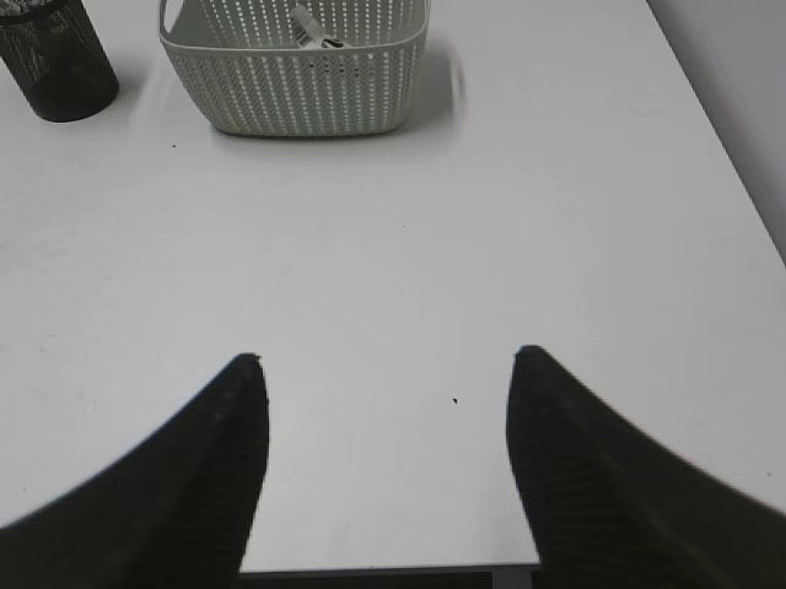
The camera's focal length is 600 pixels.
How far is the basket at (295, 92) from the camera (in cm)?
45.2
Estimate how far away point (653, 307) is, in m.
0.390
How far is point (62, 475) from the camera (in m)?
0.339
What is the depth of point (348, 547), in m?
0.309
